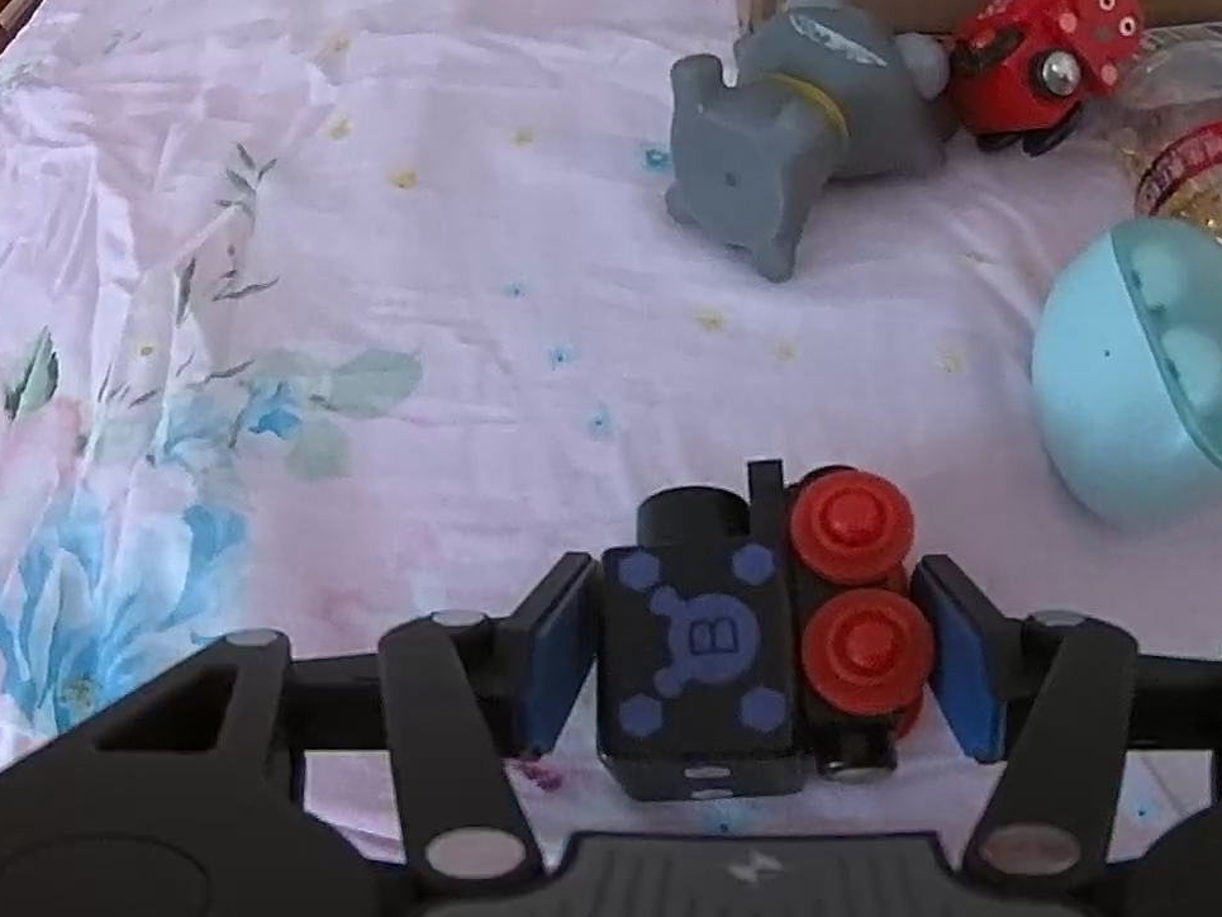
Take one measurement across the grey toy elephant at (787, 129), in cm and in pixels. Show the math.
True span ≈ 7.2 cm
Opposite edges: (671, 215), (917, 34)
Span in the image = √((917 − 671)² + (215 − 34)²) = 305 px
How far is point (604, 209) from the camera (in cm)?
22.5
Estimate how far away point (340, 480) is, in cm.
17.8
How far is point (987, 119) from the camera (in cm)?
22.6
